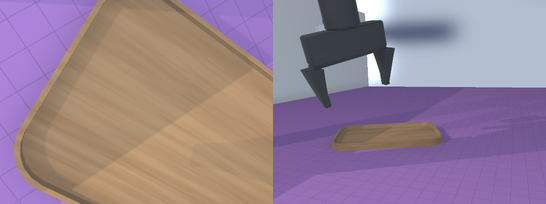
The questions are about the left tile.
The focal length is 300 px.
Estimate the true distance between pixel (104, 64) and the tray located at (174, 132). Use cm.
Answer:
They're about 6.1 cm apart.
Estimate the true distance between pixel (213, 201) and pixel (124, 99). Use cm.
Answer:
They're about 9.4 cm apart.
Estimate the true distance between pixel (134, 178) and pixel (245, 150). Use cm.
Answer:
They're about 7.9 cm apart.
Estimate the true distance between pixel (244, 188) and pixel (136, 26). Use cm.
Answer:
They're about 13.2 cm apart.
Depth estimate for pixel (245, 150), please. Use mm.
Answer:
Roughly 206 mm from the viewpoint.
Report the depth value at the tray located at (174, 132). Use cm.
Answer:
I'd say 19.3 cm.
